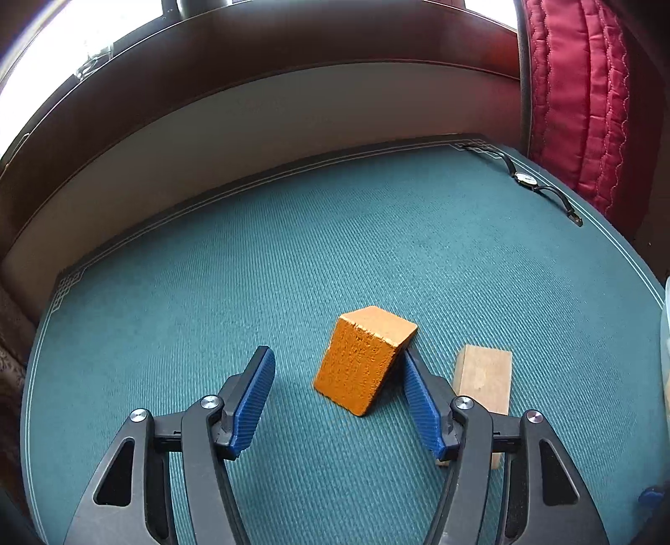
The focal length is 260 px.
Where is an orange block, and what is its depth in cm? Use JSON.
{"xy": [368, 337], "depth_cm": 10.4}
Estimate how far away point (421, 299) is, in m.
0.148
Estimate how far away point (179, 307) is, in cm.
16.6
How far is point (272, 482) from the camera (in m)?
0.091
